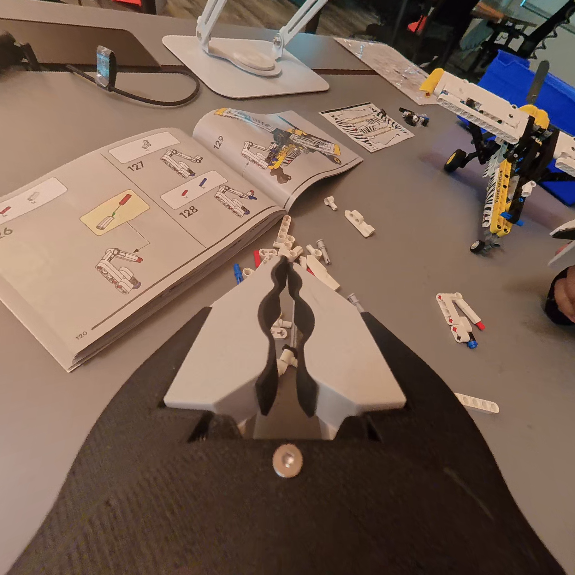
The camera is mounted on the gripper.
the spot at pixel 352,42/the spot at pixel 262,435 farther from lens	the spot at pixel 352,42
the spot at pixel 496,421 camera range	18.8 centimetres
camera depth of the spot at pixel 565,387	22.2 centimetres
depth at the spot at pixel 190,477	4.8 centimetres
